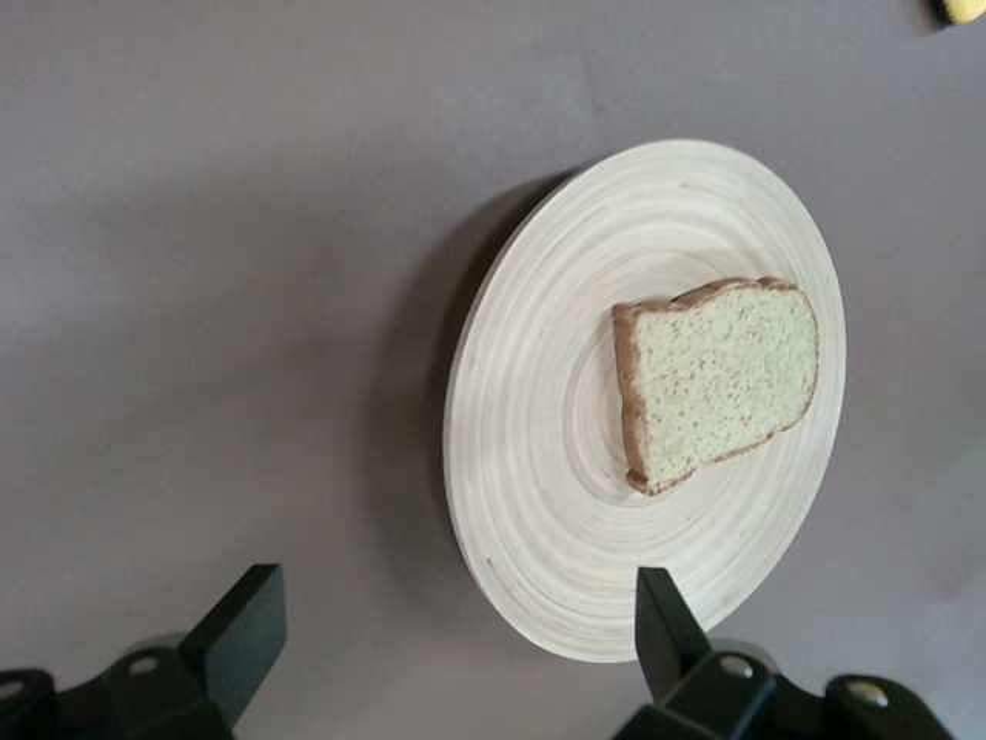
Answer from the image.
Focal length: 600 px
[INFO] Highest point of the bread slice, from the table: 4.6 cm.
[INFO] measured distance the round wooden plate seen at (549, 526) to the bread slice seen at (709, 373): 13.4 cm.
